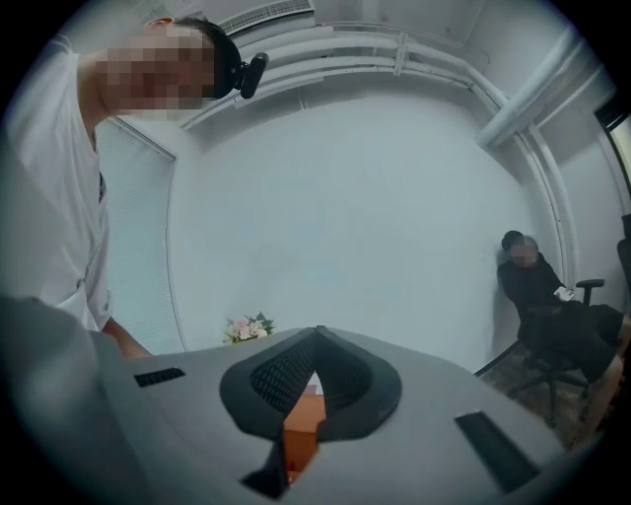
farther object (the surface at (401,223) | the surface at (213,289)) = the surface at (213,289)
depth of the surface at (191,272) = 0.929 metres
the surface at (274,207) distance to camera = 0.985 metres
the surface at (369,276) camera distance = 0.866 metres
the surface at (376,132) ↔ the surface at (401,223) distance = 0.749 metres
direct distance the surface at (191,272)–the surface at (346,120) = 1.703 metres
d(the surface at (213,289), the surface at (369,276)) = 1.129 metres
